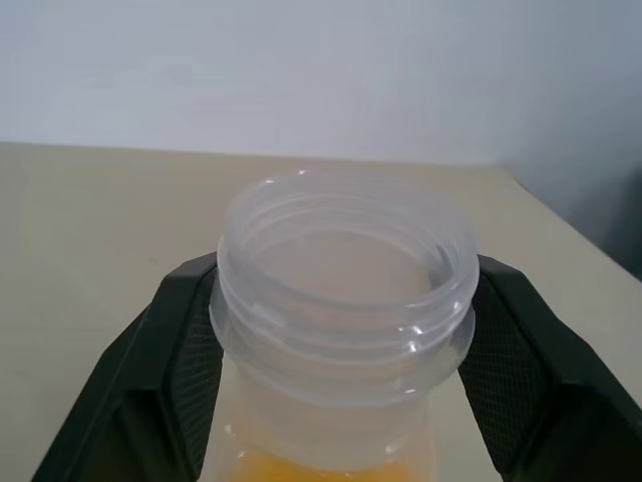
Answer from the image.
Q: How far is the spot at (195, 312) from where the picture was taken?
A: About 6.7cm.
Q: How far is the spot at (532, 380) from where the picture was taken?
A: About 6.2cm.
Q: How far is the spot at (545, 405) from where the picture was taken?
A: About 6.0cm.
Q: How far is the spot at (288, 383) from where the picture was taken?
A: About 6.9cm.
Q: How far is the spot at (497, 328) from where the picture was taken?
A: About 7.0cm.
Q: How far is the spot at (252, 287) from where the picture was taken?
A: About 7.2cm.
